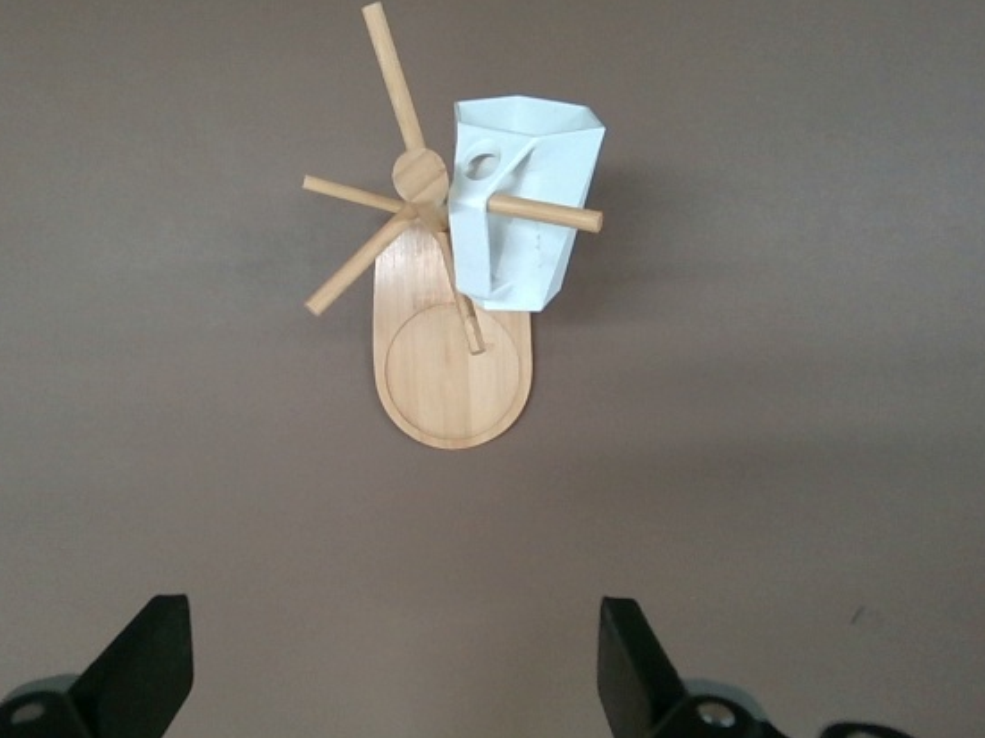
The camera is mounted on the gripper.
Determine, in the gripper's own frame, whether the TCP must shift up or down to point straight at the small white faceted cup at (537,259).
Up

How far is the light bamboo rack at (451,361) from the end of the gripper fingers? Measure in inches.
17.6 inches

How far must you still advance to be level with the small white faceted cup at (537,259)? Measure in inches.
8.5 inches

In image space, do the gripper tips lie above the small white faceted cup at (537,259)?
No

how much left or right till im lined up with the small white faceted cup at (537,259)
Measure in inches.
Right: 2.5 inches

